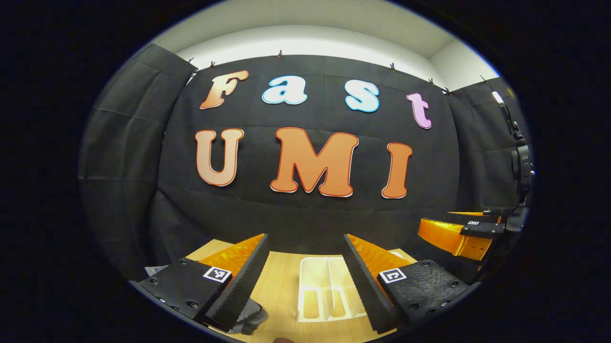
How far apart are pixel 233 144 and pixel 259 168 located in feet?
0.630

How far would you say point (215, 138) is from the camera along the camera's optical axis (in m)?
0.670

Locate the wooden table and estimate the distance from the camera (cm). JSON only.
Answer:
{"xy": [279, 290], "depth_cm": 41.7}

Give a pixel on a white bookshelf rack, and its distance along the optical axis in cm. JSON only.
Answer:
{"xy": [319, 286], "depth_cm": 42.2}

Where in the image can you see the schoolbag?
(250,318)

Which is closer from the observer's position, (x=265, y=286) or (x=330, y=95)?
(x=265, y=286)

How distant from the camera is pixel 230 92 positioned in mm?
648

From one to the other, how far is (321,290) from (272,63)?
1.261 metres

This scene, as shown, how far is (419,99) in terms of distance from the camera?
2.057 feet

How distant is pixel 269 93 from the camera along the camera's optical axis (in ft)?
2.146

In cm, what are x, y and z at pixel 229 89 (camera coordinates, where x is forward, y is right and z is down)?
(64.7, -41.6, -54.7)

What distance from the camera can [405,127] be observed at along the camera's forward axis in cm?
64.7

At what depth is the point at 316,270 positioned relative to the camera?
43.3cm

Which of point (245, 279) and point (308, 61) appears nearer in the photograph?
point (245, 279)

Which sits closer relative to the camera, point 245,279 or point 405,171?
point 245,279

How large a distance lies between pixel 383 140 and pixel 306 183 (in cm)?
44.1

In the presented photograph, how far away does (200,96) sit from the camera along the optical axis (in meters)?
0.644

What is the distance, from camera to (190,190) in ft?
2.319

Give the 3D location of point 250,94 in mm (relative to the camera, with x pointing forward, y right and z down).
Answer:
(651, -278, -477)
